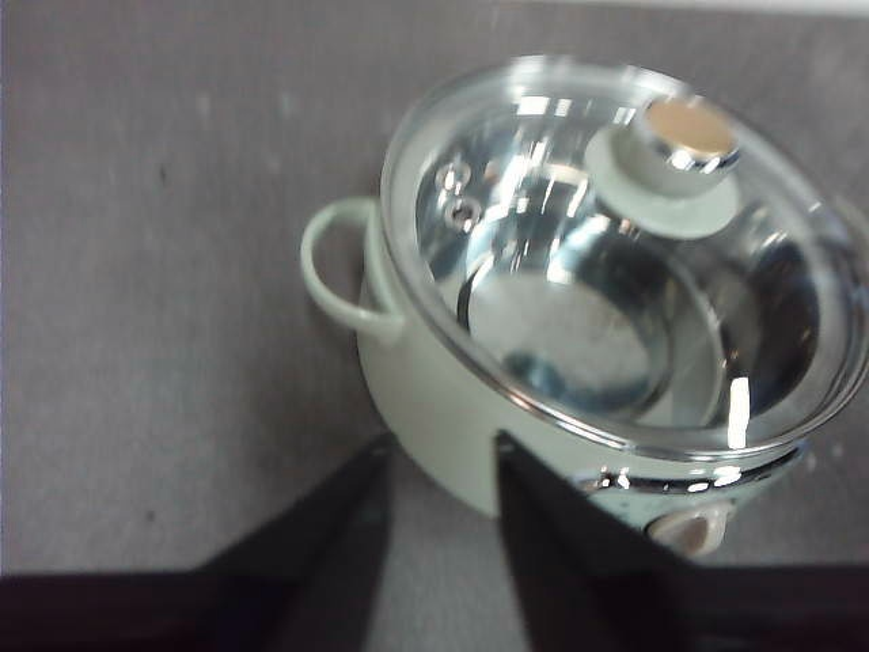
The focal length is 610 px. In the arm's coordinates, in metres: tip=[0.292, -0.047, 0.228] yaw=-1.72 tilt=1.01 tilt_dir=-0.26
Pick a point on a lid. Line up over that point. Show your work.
Lid: at (619, 257)
Spot straight below the gripper: (375, 643)
Error right in the image: about 0.139 m
Error up in the image: about 0.214 m
Image right, in the arm's axes = (cos(yaw), sin(yaw)) = (cos(-1.72), sin(-1.72)) = (-0.149, -0.989)
Image up, in the arm's axes = (-sin(yaw), cos(yaw)) = (0.989, -0.149)
Move = error right * image right + error up * image up = 0.139 * (-0.149, -0.989) + 0.214 * (0.989, -0.149) = (0.191, -0.169) m
New position = tip + move = (0.292, -0.047) + (0.191, -0.169) = (0.483, -0.216) m
Distance to move = sqrt(0.191^2 + (-0.169)^2) = 0.255 m
Lined up to begin with (within 0.02 m)? 0.255 >= 0.02, so no
